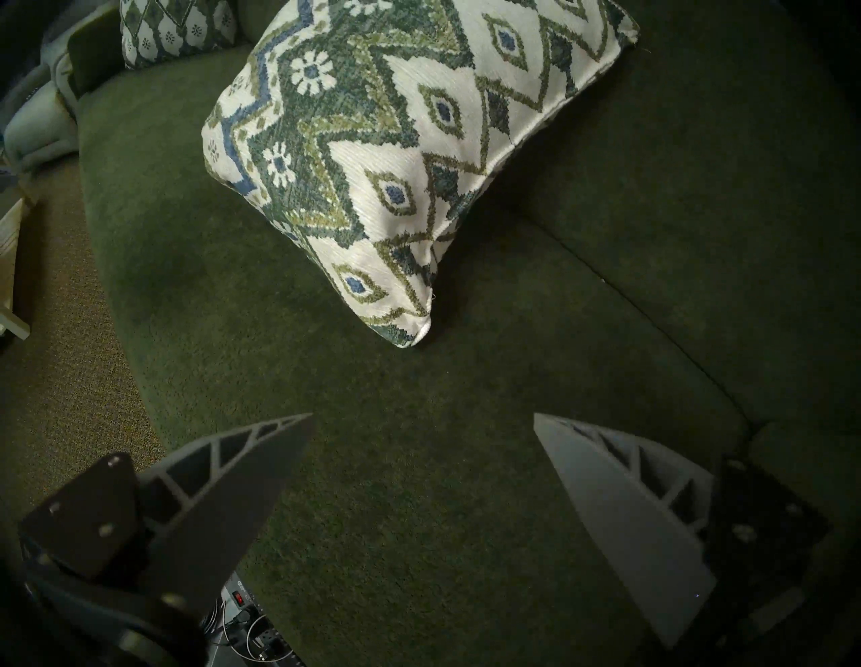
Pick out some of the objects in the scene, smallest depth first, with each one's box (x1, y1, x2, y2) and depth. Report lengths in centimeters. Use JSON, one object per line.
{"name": "patterned throw pillow", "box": [202, 0, 638, 347], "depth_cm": 23.8}
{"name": "green sofa", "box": [78, 0, 861, 667], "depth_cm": 34.6}

